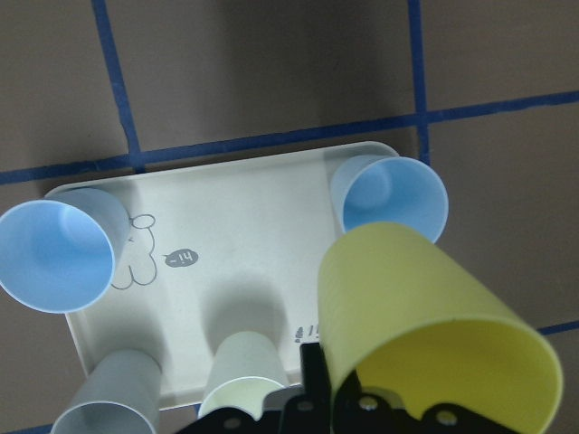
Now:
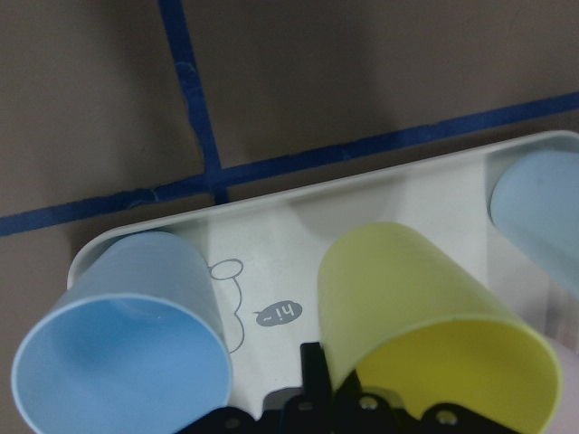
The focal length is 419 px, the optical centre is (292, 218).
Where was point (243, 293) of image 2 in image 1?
[155, 240]
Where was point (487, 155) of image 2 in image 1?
[323, 154]
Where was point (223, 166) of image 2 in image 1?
[142, 150]
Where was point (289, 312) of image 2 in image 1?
[189, 258]
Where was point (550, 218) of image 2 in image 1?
[337, 190]
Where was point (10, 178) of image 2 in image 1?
[6, 148]
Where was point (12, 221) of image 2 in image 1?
[5, 175]
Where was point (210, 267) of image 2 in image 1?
[132, 218]
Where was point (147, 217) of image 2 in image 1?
[91, 180]
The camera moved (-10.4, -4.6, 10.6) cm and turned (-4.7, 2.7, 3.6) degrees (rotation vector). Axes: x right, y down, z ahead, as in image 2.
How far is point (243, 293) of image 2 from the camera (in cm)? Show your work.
Match in image 1: (155, 240)
Lens distortion: small
Corrected for the turn = (155, 240) rotated by (4.7, -2.7, -3.6) degrees = (134, 215)
Shift in x = 134 − 243 = -109 px
Pixels from centre = 134 − 292 = -158 px
Depth = (focal length × move right − pixels from centre × move ahead) ÷ shift = (419 × (-10.4) − (-158) × 10.6) ÷ (-109) = (-4357.6 − (-1674.8)) ÷ (-109) = -2682.8 ÷ (-109) = 24.6 cm
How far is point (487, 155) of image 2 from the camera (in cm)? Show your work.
Match in image 1: (323, 154)
Lens distortion: small
Corrected for the turn = (323, 154) rotated by (4.7, -2.7, -3.6) degrees = (298, 117)
Shift in x = 298 − 487 = -189 px
Pixels from centre = 298 − 292 = 6 px
Depth = (focal length × move right − pixels from centre × move ahead) ÷ shift = (419 × (-10.4) − 6 × 10.6) ÷ (-189) = (-4357.6 − 63.6) ÷ (-189) = -4421.2 ÷ (-189) = 23.4 cm
